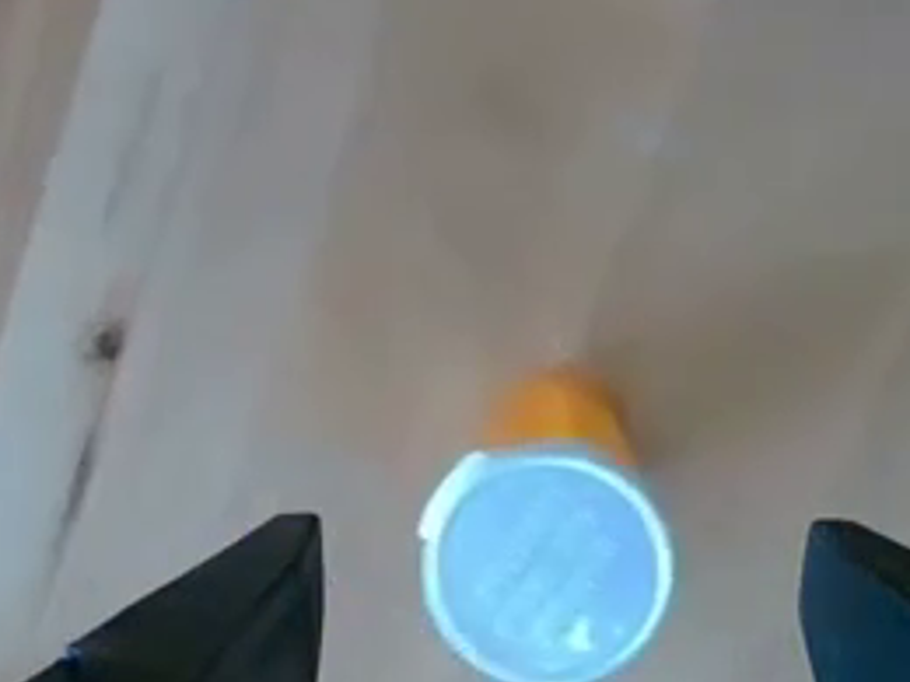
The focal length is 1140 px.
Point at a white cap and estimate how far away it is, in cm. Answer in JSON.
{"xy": [551, 564], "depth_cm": 12.8}
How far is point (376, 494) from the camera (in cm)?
19.5
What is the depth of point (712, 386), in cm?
18.7
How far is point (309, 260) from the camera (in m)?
0.188
